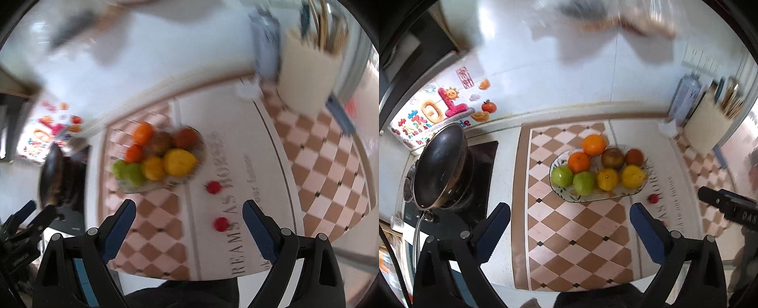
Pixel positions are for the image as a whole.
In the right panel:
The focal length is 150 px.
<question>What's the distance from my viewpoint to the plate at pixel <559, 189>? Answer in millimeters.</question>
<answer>375 mm from the camera.</answer>
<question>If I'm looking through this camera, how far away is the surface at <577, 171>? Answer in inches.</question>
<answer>The surface at <577, 171> sits about 14.7 in away.</answer>
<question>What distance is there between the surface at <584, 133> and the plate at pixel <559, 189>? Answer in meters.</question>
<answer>Straight line: 0.219 m.</answer>
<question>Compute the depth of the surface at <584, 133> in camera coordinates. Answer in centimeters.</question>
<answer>Its depth is about 48.8 cm.</answer>
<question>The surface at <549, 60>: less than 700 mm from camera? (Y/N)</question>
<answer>Y</answer>
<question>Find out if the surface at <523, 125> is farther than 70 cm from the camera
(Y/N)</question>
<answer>N</answer>
